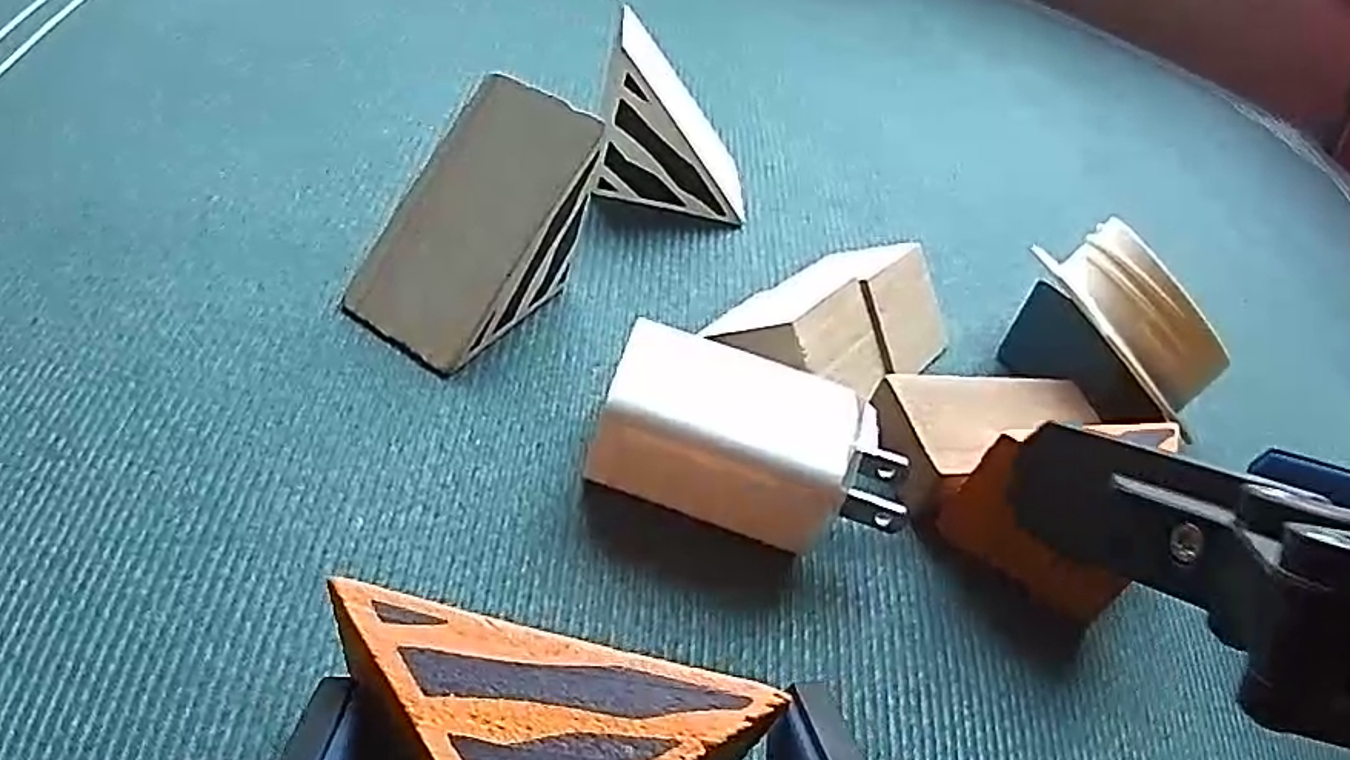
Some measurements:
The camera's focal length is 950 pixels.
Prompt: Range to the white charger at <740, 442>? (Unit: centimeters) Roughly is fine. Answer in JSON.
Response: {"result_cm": 15}

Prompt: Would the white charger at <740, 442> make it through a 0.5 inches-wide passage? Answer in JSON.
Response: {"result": false}

